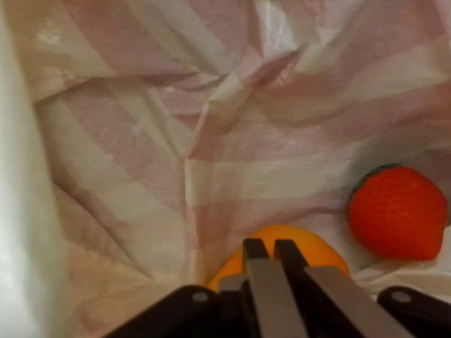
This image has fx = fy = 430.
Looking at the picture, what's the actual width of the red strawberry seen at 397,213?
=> Roughly 1.8 in.
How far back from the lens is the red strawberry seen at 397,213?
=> Roughly 7.9 in.
